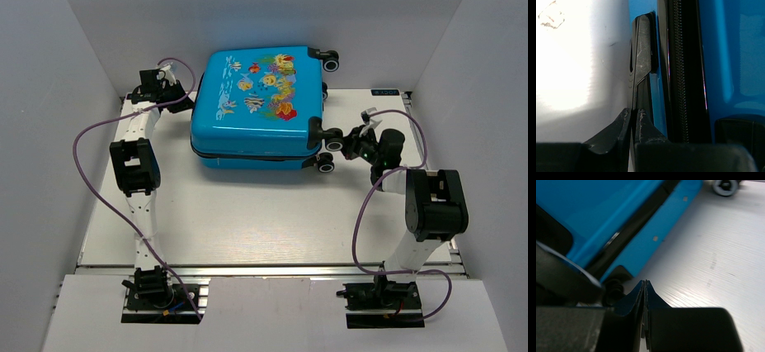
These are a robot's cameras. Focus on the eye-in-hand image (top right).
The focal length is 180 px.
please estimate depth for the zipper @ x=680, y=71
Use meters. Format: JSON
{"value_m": 0.127}
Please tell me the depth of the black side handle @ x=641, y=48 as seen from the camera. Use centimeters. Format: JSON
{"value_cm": 14.6}
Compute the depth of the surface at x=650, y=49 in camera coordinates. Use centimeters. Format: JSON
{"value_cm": 14.5}
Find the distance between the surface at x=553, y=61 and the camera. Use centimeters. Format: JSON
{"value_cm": 18.2}
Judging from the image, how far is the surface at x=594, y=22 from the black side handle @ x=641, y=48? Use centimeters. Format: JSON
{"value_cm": 9.1}
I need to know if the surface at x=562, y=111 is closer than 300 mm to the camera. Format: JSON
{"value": true}
